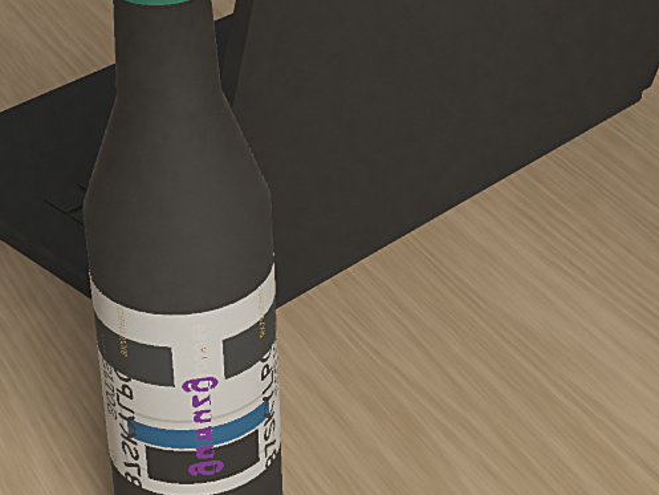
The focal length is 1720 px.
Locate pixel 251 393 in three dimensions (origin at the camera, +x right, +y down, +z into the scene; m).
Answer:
(-0.026, 0.048, 0.566)

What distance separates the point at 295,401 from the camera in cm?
68.3

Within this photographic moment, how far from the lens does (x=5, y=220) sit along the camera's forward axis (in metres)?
0.774

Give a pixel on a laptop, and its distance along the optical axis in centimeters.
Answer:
[374,81], 66.7 centimeters

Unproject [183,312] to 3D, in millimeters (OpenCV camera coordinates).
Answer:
(-45, 20, 536)

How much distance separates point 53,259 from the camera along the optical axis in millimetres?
751

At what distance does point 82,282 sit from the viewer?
29.09 inches

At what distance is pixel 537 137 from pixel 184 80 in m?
0.339

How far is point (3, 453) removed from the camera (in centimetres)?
66.0

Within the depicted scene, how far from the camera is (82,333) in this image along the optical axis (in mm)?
723

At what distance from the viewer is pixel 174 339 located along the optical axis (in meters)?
0.542

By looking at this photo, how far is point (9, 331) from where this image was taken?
2.379 ft

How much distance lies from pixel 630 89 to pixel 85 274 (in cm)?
29.8

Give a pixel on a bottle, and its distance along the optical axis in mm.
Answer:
(182, 275), 528 mm

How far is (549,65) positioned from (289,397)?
0.666 ft

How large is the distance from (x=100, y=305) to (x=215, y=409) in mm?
50
